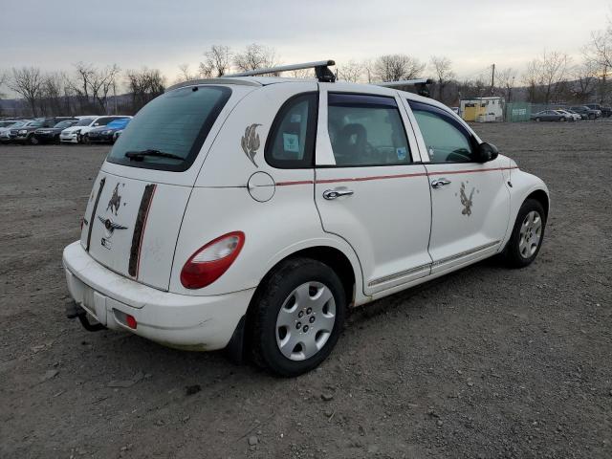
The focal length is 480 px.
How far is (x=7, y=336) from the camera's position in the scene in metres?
3.59

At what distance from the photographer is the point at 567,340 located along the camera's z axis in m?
3.45

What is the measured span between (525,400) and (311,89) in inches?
89.9

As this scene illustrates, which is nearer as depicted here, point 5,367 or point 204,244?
point 204,244

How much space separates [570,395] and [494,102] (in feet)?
182

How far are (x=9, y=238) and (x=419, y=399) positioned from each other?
5.89 metres

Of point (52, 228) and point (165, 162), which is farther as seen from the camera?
point (52, 228)

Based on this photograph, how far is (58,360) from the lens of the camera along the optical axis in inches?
128

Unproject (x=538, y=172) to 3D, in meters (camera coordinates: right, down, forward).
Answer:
(5.73, -1.40, 11.69)

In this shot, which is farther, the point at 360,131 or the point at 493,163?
the point at 493,163

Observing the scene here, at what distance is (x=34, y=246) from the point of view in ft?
19.4

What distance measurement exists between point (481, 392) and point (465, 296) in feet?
4.85

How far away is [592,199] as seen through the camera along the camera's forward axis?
27.3ft

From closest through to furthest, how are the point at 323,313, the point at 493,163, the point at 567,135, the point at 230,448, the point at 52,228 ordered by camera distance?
the point at 230,448
the point at 323,313
the point at 493,163
the point at 52,228
the point at 567,135

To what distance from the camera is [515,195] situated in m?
4.48

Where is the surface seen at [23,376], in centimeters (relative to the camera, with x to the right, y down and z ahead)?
(-183, 95, 307)

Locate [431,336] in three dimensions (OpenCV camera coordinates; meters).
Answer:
(0.94, 0.80, 3.55)

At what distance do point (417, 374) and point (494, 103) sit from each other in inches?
2190

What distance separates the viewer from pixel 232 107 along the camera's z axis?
2.74m

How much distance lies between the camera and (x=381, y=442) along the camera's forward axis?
8.09 ft

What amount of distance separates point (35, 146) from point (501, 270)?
1084 inches

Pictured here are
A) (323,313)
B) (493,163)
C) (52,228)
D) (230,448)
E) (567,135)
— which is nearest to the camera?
(230,448)

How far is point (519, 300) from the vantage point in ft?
13.6
